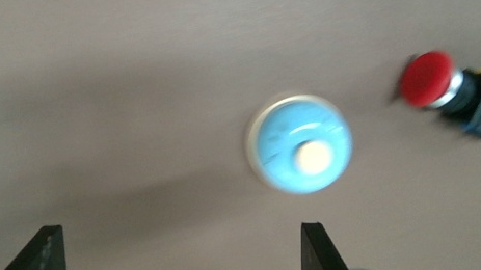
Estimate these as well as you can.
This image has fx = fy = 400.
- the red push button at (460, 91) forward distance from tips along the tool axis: 92 mm
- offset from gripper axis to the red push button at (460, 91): right: 170 mm; up: 45 mm
